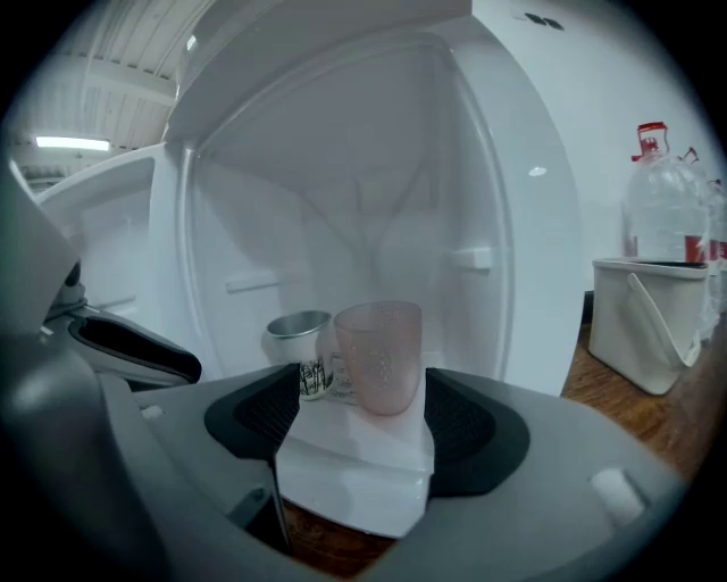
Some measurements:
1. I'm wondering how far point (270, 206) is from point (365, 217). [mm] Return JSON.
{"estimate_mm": 141}
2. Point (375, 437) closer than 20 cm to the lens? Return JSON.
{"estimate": true}
